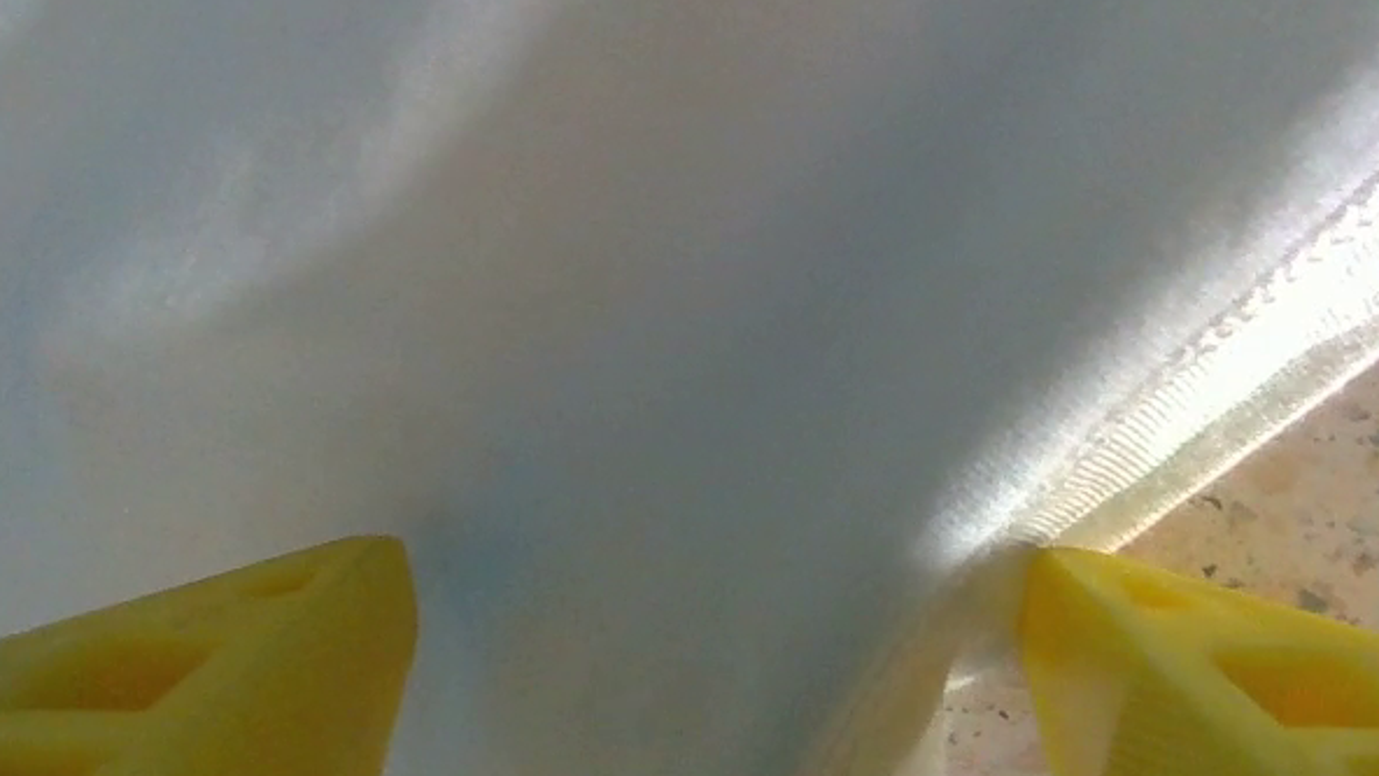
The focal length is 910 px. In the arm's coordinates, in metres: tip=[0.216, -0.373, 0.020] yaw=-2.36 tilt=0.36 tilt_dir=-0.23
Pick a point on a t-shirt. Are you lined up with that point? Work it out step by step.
T-shirt: pixel (658, 168)
Spot straight below the gripper: (723, 568)
Error right in the image ≈ -0.007 m
Error up in the image ≈ 0.043 m
Image right, in the arm's axes = (cos(yaw), sin(yaw)) = (cos(-2.36), sin(-2.36)) = (-0.710, -0.704)
Image up, in the arm's axes = (-sin(yaw), cos(yaw)) = (0.704, -0.710)
Move = error right × image right + error up × image up = -0.007 × (-0.710, -0.704) + 0.043 × (0.704, -0.710) = (0.035, -0.026) m
Target = tip + move = (0.216, -0.373) + (0.035, -0.026) = (0.251, -0.399) m
Length of the move = √(0.035² + (-0.026)²) = 0.044 m
Lined up (within 0.02 m)? 0.044 ≥ 0.02, so no
